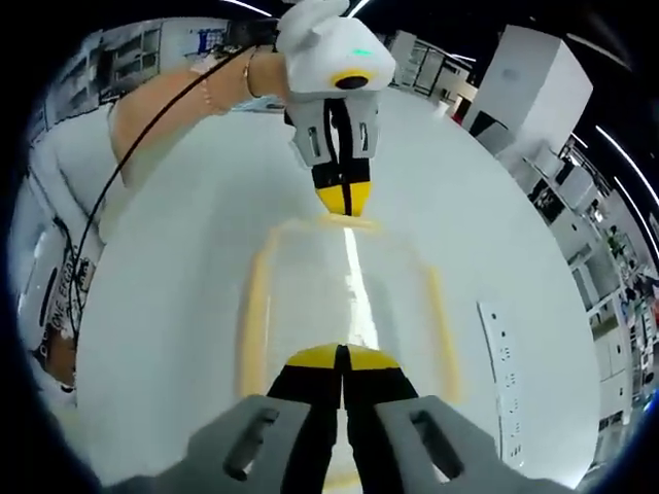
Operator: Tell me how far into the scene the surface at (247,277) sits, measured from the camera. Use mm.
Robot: 217 mm
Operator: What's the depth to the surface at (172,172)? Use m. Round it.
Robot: 0.29 m
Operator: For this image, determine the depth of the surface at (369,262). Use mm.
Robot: 263 mm
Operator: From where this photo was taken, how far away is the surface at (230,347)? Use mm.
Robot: 170 mm
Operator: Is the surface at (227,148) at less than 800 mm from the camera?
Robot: Yes
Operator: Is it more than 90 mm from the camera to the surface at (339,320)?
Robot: Yes
